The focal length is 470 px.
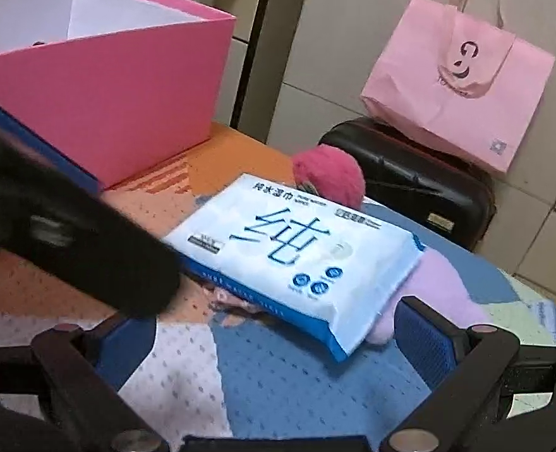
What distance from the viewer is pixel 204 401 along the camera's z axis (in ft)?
0.643

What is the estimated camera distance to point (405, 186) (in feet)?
2.703

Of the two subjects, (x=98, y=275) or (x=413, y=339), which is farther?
(x=413, y=339)

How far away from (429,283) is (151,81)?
0.210m

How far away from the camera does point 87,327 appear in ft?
0.692

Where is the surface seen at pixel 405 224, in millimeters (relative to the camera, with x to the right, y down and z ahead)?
(104, -1, 376)

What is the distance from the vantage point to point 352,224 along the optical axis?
0.806 feet

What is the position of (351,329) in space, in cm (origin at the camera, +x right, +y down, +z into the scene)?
(3.3, 4.6, 20.5)

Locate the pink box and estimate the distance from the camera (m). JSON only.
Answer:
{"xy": [110, 91], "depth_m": 0.257}

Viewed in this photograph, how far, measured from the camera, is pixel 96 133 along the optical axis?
265mm

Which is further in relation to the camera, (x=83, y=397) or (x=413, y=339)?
(x=413, y=339)

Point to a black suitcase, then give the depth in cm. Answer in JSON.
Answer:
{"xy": [414, 179], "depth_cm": 82.0}

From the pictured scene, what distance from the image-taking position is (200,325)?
233 millimetres

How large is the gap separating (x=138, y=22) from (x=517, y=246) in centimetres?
93.7

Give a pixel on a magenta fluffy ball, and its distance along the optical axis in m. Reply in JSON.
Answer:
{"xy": [332, 174], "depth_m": 0.290}

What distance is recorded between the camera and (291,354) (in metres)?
0.233

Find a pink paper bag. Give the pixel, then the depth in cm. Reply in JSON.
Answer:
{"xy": [459, 85], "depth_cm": 80.3}

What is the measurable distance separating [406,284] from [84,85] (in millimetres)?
204

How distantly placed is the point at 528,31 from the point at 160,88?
82.1 cm

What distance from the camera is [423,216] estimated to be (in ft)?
2.698

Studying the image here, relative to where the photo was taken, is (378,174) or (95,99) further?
(378,174)
